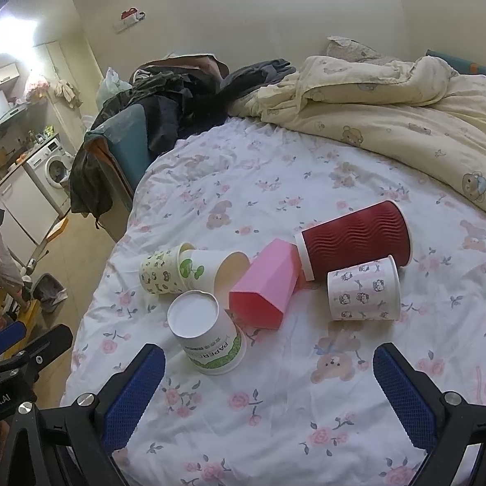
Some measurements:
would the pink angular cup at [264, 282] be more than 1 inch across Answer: Yes.
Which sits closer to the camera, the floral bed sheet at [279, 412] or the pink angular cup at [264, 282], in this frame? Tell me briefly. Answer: The floral bed sheet is the nearer one.
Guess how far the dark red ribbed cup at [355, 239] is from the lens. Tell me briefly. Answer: 10.4 inches.
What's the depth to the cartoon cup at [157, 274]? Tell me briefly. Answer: Somewhere near 11.9 inches.
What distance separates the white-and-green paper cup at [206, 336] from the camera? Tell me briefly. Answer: It's about 8.4 inches away.
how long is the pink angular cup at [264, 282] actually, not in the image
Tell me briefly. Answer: About 4.4 inches, I think.
